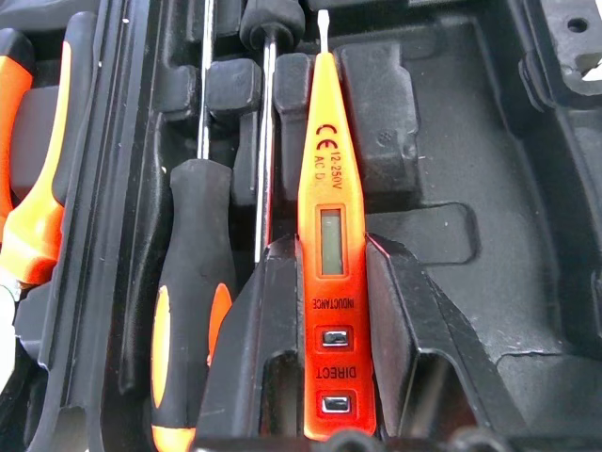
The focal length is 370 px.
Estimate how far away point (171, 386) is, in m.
0.09
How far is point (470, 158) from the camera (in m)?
0.12
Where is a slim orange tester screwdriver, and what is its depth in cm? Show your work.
Position in the image: (327, 235)
Opposite edges: (298, 226), (364, 224)
Size in the image = √((364 − 298)² + (226 − 224)²) = 66 px
True size ≈ 1.7 cm
Depth = focal length × true size ÷ size in the image = 370 × 1.7 ÷ 66 = 9.5 cm
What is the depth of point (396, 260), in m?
0.08
